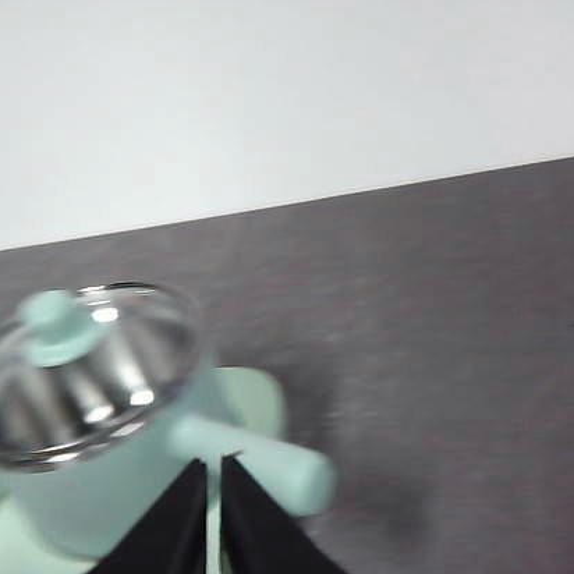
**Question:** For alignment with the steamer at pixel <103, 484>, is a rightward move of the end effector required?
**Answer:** No

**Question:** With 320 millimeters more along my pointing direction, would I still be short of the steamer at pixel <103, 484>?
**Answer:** No

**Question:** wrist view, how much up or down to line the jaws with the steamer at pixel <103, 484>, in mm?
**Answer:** 121 down

